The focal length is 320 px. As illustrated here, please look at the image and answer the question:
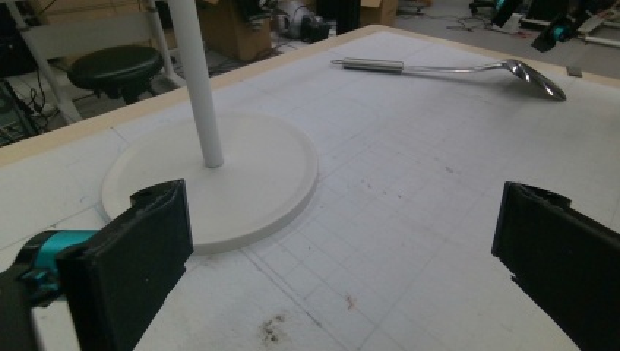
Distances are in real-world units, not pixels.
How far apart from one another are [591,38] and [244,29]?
8.972 ft

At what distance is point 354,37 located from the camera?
2.283 feet

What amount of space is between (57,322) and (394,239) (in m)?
0.248

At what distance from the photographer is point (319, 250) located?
0.255 meters

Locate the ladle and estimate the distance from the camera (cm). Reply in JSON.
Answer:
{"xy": [452, 69], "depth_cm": 53.5}

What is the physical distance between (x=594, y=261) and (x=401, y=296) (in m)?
0.178

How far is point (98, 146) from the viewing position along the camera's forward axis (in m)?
0.366

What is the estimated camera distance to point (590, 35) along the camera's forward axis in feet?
8.522

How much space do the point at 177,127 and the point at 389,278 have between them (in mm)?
289

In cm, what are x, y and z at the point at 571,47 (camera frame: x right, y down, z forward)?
(201.8, -99.0, 243.6)

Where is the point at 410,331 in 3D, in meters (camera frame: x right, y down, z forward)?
(0.065, 0.102, 0.206)

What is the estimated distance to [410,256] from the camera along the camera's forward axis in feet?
0.822

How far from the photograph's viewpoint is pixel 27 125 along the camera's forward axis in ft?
4.350

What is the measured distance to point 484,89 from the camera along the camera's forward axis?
488 millimetres

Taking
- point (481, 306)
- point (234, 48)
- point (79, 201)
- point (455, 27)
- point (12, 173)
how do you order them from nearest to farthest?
point (481, 306), point (79, 201), point (12, 173), point (234, 48), point (455, 27)

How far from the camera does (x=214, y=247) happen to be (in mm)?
250

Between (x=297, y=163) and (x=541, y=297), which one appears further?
(x=297, y=163)

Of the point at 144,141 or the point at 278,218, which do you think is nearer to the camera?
the point at 278,218
